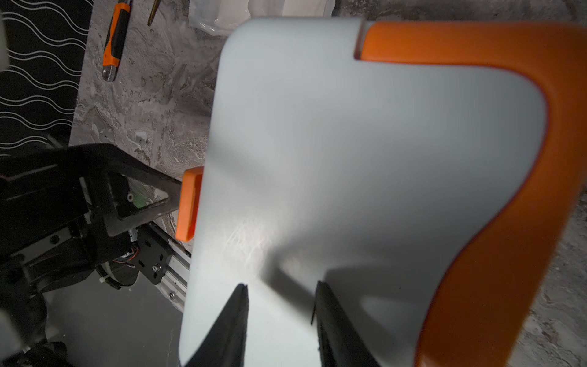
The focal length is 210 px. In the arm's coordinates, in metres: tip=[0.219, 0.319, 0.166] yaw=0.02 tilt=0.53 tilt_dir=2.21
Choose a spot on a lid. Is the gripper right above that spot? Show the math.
Lid: at (349, 159)
Where the gripper would land: (288, 291)
Error right in the picture ~ 0.027 m
Error up in the picture ~ 0.059 m
Picture right, in the arm's axes = (cos(yaw), sin(yaw)) = (cos(0.02), sin(0.02)) = (1.000, 0.020)
Picture up, in the arm's axes = (-sin(yaw), cos(yaw)) = (-0.020, 1.000)
Move = error right * picture right + error up * picture up = 0.027 * (1.000, 0.020) + 0.059 * (-0.020, 1.000) = (0.026, 0.060) m
Goal = tip + move = (0.219, 0.319) + (0.026, 0.060) = (0.245, 0.379) m
Distance to move = sqrt(0.026**2 + 0.060**2) = 0.065 m
Lined up (within 0.02 m)? 0.065 >= 0.02, so no
